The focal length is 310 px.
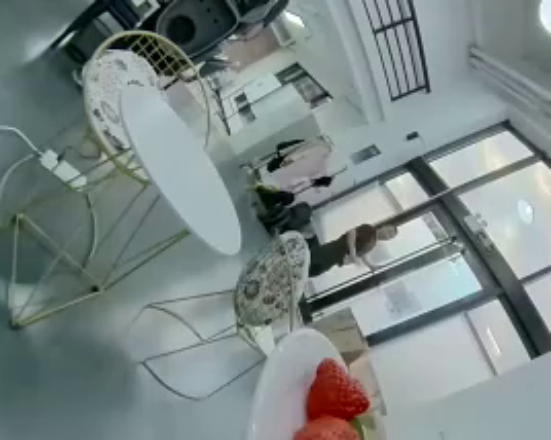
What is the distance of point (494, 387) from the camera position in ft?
8.709

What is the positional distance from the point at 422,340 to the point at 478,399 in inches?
40.22

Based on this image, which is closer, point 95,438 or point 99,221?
point 95,438

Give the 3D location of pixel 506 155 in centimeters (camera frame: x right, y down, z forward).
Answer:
(379.7, -129.5, 481.9)

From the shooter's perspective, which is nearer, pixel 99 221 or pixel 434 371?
pixel 99 221

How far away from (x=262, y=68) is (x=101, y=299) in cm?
648.6

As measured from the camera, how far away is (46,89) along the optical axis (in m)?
1.509

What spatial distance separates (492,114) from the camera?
16.844ft

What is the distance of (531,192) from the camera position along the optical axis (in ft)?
13.861

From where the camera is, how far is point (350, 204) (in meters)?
5.378

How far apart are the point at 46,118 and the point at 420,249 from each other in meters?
4.477

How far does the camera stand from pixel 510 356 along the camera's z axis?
2.989m

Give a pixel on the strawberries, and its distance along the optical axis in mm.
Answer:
(332, 428), 111 mm

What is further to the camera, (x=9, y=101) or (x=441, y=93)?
(x=441, y=93)

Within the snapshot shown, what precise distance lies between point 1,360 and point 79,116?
1.496 m

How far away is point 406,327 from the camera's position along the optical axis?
3.728 metres

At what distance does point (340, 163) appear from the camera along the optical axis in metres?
5.579

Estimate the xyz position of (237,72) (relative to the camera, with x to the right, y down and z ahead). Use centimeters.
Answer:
(-74.1, -309.3, 662.7)
